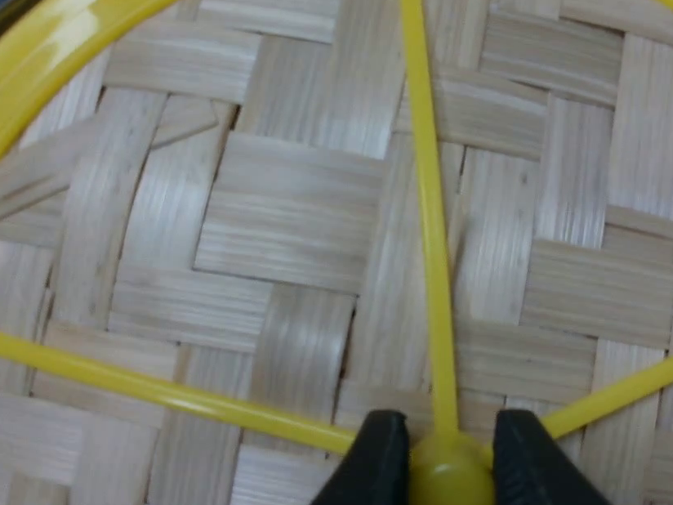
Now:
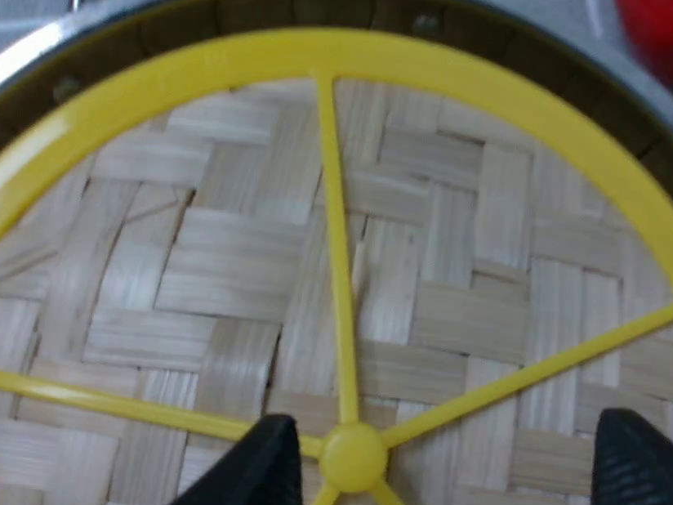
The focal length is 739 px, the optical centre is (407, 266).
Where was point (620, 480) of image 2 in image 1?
on the gripper
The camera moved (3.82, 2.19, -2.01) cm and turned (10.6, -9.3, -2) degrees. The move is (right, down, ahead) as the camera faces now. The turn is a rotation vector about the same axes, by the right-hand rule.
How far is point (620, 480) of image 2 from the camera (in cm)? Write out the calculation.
Same point in image 1: it moves with the camera, so can't triangulate
Depth by eye: about 9.9 cm
